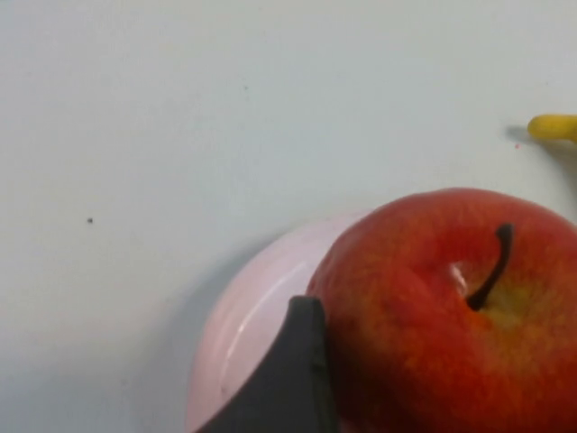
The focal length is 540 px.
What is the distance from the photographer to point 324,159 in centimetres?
33.1

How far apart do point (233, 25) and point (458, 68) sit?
0.548 ft

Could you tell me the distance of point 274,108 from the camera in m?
0.358

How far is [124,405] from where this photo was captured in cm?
24.8

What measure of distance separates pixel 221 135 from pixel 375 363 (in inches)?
10.47

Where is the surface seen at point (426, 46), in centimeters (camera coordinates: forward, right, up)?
(39.0, 10.1, 12.6)

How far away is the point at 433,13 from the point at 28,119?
29.7cm

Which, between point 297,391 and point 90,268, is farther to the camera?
point 90,268

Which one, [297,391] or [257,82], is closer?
[297,391]

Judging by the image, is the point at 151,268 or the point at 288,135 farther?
the point at 288,135

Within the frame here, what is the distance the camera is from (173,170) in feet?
1.082

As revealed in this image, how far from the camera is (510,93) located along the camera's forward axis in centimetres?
35.9

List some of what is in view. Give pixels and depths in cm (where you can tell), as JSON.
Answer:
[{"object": "apple", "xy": [450, 308]}, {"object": "pink plate", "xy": [239, 325], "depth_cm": 26.1}]

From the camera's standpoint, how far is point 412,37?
39.7 cm

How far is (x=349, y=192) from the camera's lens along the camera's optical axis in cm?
31.6

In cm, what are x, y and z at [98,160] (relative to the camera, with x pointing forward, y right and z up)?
(33.6, -11.4, 3.9)

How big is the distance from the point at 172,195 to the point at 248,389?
25.3cm

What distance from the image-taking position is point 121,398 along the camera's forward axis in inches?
9.84
